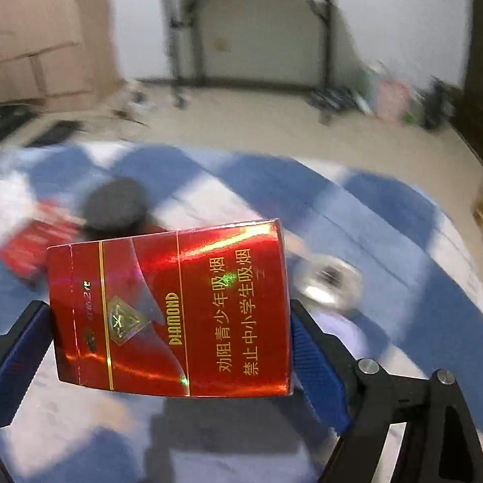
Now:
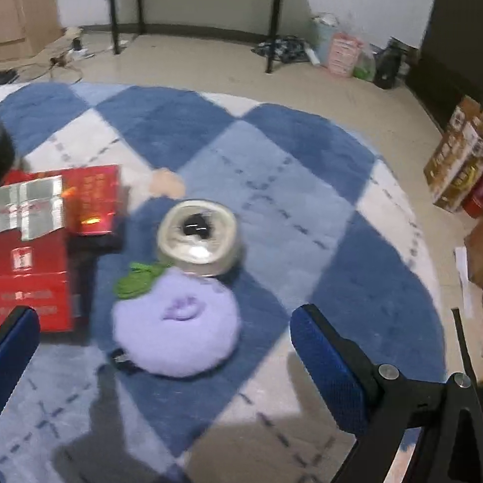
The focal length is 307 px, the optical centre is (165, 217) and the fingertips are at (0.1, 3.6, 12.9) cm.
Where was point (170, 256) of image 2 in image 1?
[313, 299]
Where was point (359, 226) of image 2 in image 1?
[435, 271]
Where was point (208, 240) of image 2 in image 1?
[340, 288]
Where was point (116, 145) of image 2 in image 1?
[237, 206]
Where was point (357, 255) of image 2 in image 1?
[435, 295]
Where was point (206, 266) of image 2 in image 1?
[339, 307]
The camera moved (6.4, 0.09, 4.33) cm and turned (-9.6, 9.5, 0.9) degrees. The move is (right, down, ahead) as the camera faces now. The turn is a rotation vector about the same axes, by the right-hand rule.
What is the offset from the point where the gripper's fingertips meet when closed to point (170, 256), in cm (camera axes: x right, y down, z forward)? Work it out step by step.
Match in image 1: (313, 299)
Lens distortion: too large to triangulate
Depth by eye ≈ 16.6 cm
Right of the camera = (x − centre x) × depth ÷ focal length = (170 − 165) × 16.6 ÷ 307 = 0.3 cm
Down from the camera = (y − centre y) × depth ÷ focal length = (256 − 217) × 16.6 ÷ 307 = 2.1 cm
Offset = (right, down, depth) − fingertips = (0.3, 2.1, 16.6) − (0.1, 3.6, 12.9) = (0.2, -1.5, 3.7) cm
Is that point where the fingertips would close? no
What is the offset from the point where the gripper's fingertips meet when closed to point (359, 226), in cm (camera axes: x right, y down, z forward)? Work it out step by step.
Match in image 1: (435, 271)
Lens distortion: too large to triangulate
Depth by eye ≈ 18.9 cm
Right of the camera ≈ 13.9 cm
Down from the camera ≈ 0.7 cm
Offset = (right, down, depth) − fingertips = (13.9, 0.7, 18.9) − (0.1, 3.6, 12.9) = (13.8, -2.9, 6.0) cm
Is that point where the fingertips would close? no
